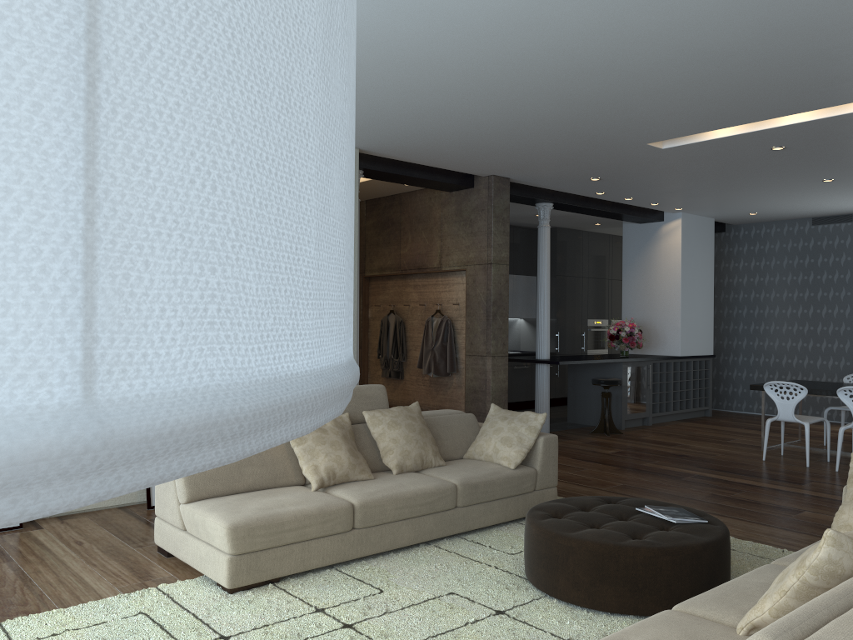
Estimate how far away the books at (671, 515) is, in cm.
395.5
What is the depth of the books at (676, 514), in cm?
395.8
